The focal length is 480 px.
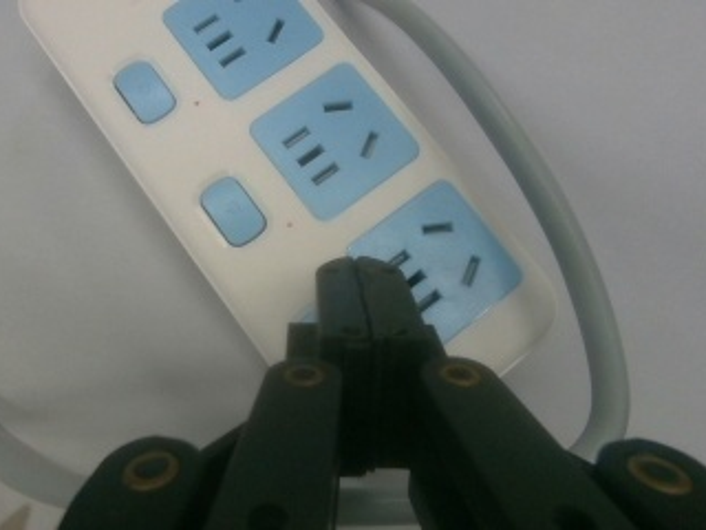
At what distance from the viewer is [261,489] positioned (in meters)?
0.050

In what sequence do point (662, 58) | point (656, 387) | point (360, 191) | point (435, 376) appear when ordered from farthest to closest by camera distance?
1. point (662, 58)
2. point (656, 387)
3. point (360, 191)
4. point (435, 376)

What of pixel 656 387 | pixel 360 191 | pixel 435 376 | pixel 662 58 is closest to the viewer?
pixel 435 376

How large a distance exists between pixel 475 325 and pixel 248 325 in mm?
57

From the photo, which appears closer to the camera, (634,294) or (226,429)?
(226,429)

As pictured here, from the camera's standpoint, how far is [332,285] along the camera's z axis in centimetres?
8.9

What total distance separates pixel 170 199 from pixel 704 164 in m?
0.174

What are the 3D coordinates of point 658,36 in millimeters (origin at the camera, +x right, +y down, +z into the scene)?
(108, -81, 179)

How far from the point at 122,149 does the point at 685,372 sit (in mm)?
180

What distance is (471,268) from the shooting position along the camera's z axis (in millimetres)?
125

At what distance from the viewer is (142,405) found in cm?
13.9

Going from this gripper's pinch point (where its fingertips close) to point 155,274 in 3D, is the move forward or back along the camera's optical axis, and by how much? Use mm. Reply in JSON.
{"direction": "forward", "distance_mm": 33}

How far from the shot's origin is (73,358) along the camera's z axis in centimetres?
13.9

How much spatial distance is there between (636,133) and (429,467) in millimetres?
151

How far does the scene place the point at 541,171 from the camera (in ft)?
0.524

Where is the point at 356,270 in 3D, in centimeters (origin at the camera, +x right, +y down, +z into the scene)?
(0.0, 0.1, 9.5)

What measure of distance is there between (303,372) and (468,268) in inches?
2.59

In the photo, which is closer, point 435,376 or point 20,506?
point 435,376

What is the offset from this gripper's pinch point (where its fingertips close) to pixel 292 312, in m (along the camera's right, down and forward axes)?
(-0.014, 0.005, 0.006)

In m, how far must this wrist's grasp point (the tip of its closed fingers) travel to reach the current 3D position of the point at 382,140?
0.043

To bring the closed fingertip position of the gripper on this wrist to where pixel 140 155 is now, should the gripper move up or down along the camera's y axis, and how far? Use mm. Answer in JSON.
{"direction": "up", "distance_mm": 35}

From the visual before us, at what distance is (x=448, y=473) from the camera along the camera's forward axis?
0.063m

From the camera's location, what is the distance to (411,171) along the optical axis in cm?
12.8

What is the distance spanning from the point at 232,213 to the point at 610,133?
0.131 metres

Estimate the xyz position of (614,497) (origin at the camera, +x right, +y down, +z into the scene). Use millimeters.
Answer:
(29, 26, 56)

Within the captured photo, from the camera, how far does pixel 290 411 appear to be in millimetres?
63

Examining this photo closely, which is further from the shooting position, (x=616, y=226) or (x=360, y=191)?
(x=616, y=226)
